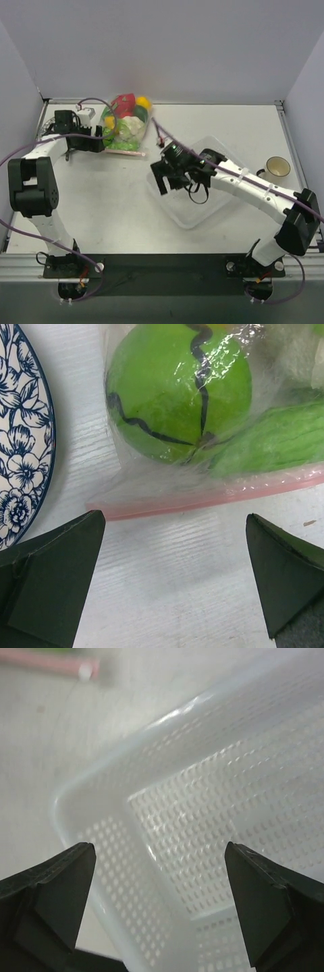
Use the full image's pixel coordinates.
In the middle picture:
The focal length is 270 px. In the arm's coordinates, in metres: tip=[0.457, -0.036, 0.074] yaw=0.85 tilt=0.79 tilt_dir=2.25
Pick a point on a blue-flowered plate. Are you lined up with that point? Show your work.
Blue-flowered plate: at (2, 439)
Going straight down, the gripper lands at: (164, 503)
Error right in the image: about -0.108 m
Error up in the image: about 0.045 m
Image right, in the arm's axes = (cos(yaw), sin(yaw)) = (cos(0.85), sin(0.85)) = (0.660, 0.751)
Image up, in the arm's axes = (-sin(yaw), cos(yaw)) = (-0.751, 0.660)
Move = error right * image right + error up * image up = -0.108 * (0.660, 0.751) + 0.045 * (-0.751, 0.660) = (-0.105, -0.051) m
Goal = tip + move = (0.457, -0.036) + (-0.105, -0.051) = (0.352, -0.087) m
Length of the move = sqrt((-0.105)^2 + (-0.051)^2) = 0.117 m
Lined up (within 0.02 m)? 0.117 >= 0.02, so no
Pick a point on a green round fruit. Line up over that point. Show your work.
Green round fruit: at (171, 388)
Going straight down, the gripper lands at: (164, 503)
Error right in the image: about -0.005 m, ignoring height (the point only appears right of the landing spot because of the viewpoint)
Error up in the image: about 0.065 m
Image right, in the arm's axes = (cos(yaw), sin(yaw)) = (cos(0.85), sin(0.85)) = (0.660, 0.751)
Image up, in the arm's axes = (-sin(yaw), cos(yaw)) = (-0.751, 0.660)
Move = error right * image right + error up * image up = -0.005 * (0.660, 0.751) + 0.065 * (-0.751, 0.660) = (-0.052, 0.039) m
Goal = tip + move = (0.457, -0.036) + (-0.052, 0.039) = (0.405, 0.003) m
Length of the move = sqrt((-0.052)^2 + 0.039^2) = 0.065 m
Lined up before moving (within 0.02 m)? 0.065 >= 0.02, so no
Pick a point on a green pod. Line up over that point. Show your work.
Green pod: at (299, 432)
Going straight down, the gripper lands at: (164, 503)
Error right in the image: about 0.081 m
Error up in the image: about 0.051 m
Image right, in the arm's axes = (cos(yaw), sin(yaw)) = (cos(0.85), sin(0.85)) = (0.660, 0.751)
Image up, in the arm's axes = (-sin(yaw), cos(yaw)) = (-0.751, 0.660)
Move = error right * image right + error up * image up = 0.081 * (0.660, 0.751) + 0.051 * (-0.751, 0.660) = (0.015, 0.094) m
Goal = tip + move = (0.457, -0.036) + (0.015, 0.094) = (0.472, 0.058) m
Length of the move = sqrt(0.015^2 + 0.094^2) = 0.095 m
Lined up before moving (within 0.02 m)? 0.095 >= 0.02, so no
